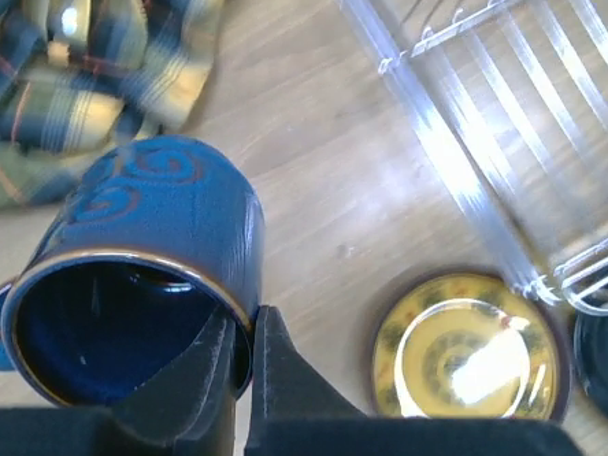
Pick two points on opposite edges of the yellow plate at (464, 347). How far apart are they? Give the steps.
Physical size ≈ 14.4 cm
Opposite edges: (373, 342), (567, 346)
Size in the image = √((567 − 373)² + (346 − 342)²) = 194 px
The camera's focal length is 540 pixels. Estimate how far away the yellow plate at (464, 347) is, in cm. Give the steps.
Depth = focal length × physical size / size in the image = 540 × 14.4 / 194 = 40.1 cm
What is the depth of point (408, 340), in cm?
39.8
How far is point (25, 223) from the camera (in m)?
0.407
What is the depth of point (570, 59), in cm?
42.5
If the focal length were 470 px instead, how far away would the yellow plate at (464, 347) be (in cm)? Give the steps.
Depth = focal length × physical size / size in the image = 470 × 14.4 / 194 = 34.9 cm
